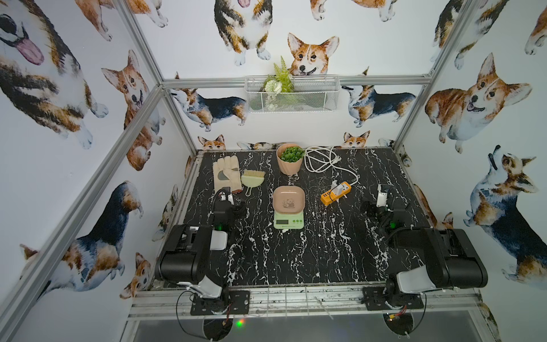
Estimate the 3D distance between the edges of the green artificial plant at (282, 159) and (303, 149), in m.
0.114
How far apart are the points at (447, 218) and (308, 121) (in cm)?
77.3
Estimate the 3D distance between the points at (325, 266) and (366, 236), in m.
0.224
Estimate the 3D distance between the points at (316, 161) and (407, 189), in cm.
47.8
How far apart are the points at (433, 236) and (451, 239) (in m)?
0.067
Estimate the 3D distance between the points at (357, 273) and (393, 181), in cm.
52.3
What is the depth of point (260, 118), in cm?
112.4
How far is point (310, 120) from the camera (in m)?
1.142
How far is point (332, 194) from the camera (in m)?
1.013
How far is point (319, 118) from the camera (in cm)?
112.8
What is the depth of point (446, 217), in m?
0.912
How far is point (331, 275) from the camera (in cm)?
81.4
